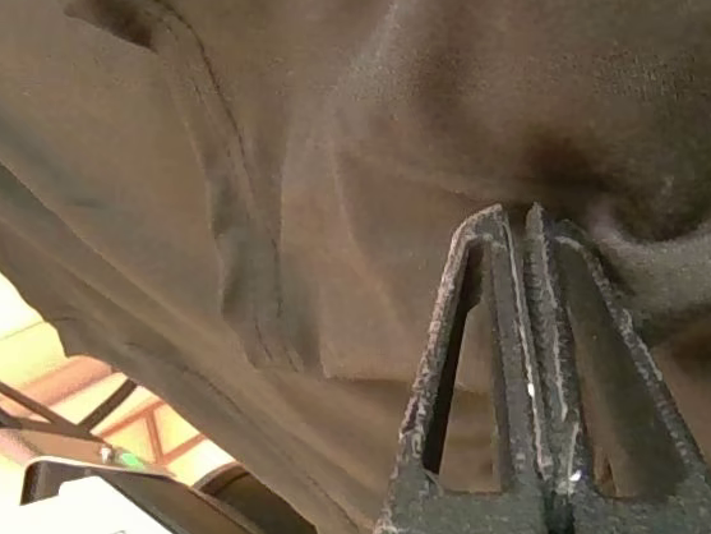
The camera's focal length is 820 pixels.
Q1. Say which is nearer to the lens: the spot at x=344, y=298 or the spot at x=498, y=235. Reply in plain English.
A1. Between the spot at x=498, y=235 and the spot at x=344, y=298, the nearer to the camera turns out to be the spot at x=498, y=235.

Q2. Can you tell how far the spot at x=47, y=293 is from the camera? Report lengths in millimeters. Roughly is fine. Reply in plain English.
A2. From the viewpoint of this photo, the spot at x=47, y=293 is 330 millimetres away.

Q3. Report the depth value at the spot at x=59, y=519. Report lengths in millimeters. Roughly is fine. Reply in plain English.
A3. In this image, the depth of the spot at x=59, y=519 is roughly 492 millimetres.

